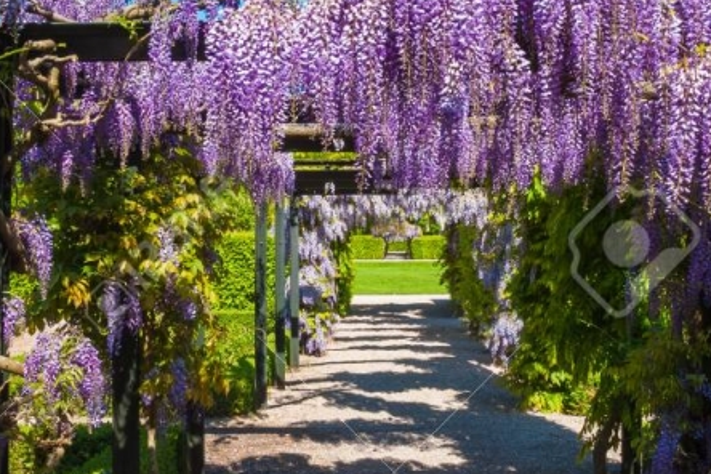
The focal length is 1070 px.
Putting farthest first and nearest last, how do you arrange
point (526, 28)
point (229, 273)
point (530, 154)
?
point (229, 273)
point (530, 154)
point (526, 28)

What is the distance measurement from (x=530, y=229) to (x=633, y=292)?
170cm

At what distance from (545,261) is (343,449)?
8.83 feet

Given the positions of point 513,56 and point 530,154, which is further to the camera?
point 530,154

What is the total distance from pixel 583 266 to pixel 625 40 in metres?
4.42

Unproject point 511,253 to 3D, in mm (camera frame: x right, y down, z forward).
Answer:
(1800, 189, 12288)

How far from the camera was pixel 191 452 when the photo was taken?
855 centimetres

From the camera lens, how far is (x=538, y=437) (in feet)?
35.6

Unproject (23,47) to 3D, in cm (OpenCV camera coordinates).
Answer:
(-140, -80, 454)

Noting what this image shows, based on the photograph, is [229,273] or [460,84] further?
[229,273]

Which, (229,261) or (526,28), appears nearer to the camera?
(526,28)

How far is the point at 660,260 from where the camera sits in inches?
254

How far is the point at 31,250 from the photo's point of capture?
527 centimetres

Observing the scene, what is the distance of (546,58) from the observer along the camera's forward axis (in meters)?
4.40

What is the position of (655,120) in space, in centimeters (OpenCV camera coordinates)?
(144, -56, 506)

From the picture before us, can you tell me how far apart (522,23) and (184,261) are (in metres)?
2.74

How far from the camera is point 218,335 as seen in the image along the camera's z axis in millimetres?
6972

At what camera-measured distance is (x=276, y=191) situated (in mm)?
8151

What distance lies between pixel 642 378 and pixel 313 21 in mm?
3204

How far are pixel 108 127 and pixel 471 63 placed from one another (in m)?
2.70

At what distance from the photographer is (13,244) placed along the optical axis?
4.71m

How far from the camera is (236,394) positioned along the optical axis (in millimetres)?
11715

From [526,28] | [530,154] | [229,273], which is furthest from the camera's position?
[229,273]
